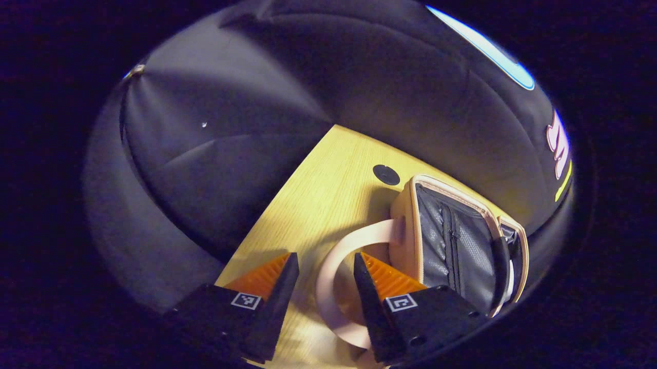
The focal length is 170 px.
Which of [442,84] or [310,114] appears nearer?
[442,84]

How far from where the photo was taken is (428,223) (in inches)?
6.69

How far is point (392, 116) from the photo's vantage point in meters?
0.29

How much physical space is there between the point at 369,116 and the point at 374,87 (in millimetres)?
79

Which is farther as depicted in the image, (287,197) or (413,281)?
(287,197)

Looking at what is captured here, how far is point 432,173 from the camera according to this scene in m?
0.35

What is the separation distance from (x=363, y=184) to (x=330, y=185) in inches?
2.29

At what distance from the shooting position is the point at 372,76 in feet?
0.70

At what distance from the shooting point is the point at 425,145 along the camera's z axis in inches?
12.72

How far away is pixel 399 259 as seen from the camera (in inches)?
5.88

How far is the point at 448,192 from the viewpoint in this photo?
21.0 cm

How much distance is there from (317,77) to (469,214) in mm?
391

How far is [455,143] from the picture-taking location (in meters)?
0.27

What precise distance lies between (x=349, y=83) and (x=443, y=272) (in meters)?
0.36

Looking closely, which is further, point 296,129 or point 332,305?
point 296,129

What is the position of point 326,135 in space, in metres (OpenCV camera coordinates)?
(-0.012, -0.130, 0.349)

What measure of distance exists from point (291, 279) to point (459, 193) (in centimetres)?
26.8

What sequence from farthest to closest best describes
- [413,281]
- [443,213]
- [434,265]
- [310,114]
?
[310,114]
[443,213]
[434,265]
[413,281]

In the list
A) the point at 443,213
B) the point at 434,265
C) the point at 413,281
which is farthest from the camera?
the point at 443,213

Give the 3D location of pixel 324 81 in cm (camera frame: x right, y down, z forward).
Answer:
(-1.5, -23.1, 25.8)

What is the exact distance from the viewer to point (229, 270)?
138mm

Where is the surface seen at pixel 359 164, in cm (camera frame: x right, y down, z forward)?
(5.1, -5.1, 31.0)

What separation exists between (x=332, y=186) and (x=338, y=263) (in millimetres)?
148
